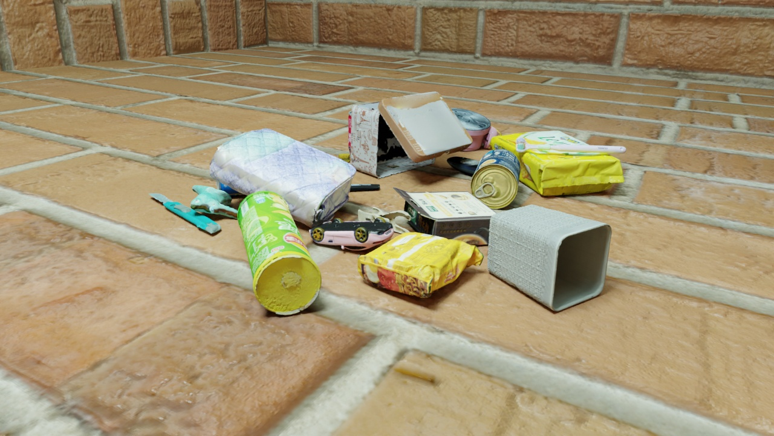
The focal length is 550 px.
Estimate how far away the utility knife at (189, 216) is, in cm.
84.2
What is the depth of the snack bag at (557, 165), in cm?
104.8
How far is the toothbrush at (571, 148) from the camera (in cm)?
97.8
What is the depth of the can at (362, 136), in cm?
115.2
